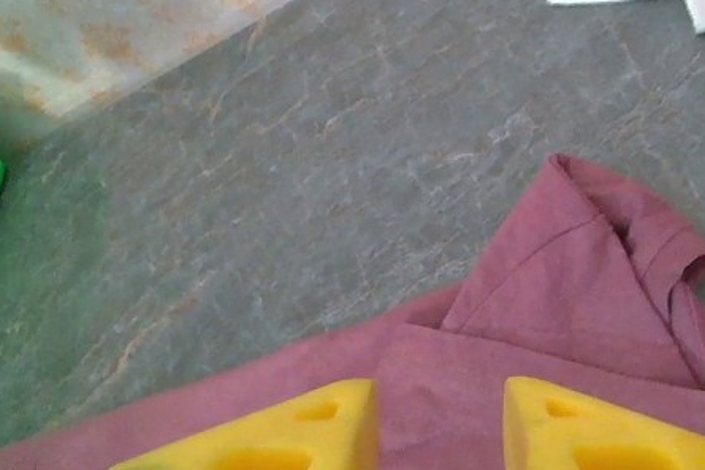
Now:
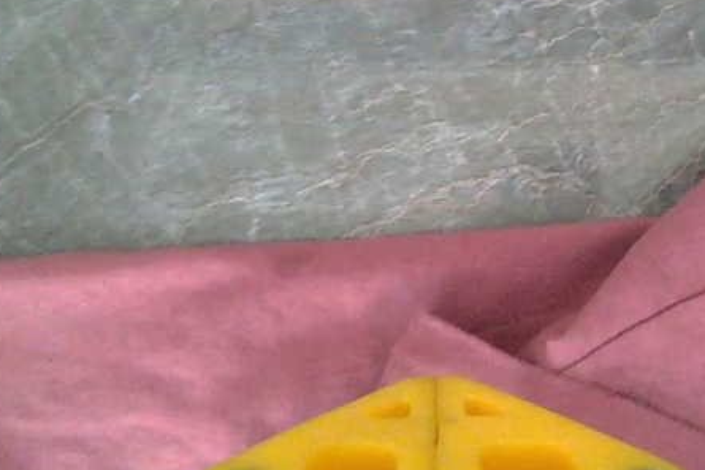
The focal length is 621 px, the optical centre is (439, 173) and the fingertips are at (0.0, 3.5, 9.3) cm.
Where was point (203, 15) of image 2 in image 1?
[304, 236]
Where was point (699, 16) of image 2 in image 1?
[523, 165]
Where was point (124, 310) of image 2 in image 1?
[259, 386]
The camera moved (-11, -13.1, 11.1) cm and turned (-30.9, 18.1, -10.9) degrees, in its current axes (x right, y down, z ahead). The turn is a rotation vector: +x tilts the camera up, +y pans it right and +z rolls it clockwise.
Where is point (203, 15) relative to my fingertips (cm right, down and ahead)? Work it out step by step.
Same point in image 1: (304, 236)
Lens distortion: small
Without the rotation = (304, 236) rotated by (30.9, -18.1, 10.9) degrees = (64, -196)
Disparity in y = -196 − 15 = -211 px
Pixels from centre = -196 − 173 = -369 px
Depth = (focal length × move down − pixels from centre × move ahead) / disparity = (621 × (-13.1) − (-369) × 11.1) / (-211) = (-8135.1 − (-4095.9)) / (-211) = -4039.2 / (-211) = 19.1 cm
Right of the camera = (x − centre x) × depth / focal length = (203 − 439) × 19.1 / 621 = -7.3 cm
Down from the camera = (y − centre y) × depth / focal length = (15 − 173) × 19.1 / 621 = -4.9 cm
From the fingertips = (right, down, depth) − fingertips = (-7.3, -4.9, 19.1) − (0.0, 3.5, 9.3) = (-7.3, -8.4, 9.8) cm
Is that point where the fingertips would close? no
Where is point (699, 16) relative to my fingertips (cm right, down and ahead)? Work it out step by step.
Same point in image 1: (523, 165)
Lens distortion: small
Without the rotation = (523, 165) rotated by (30.9, -18.1, 10.9) degrees = (355, -212)
Disparity in x = 355 − 699 = -344 px
Pixels from centre = 355 − 439 = -84 px
Depth = (focal length × move right − pixels from centre × move ahead) / disparity = (621 × (-11) − (-84) × 11.1) / (-344) = (-6831 − (-932.4)) / (-344) = -5898.6 / (-344) = 17.1 cm
Right of the camera = (x − centre x) × depth / focal length = (699 − 439) × 17.1 / 621 = 7.2 cm
Down from the camera = (y − centre y) × depth / focal length = (16 − 173) × 17.1 / 621 = -4.3 cm
From the fingertips = (right, down, depth) − fingertips = (7.2, -4.3, 17.1) − (0.0, 3.5, 9.3) = (7.2, -7.8, 7.8) cm
Is that point where the fingertips would close? no
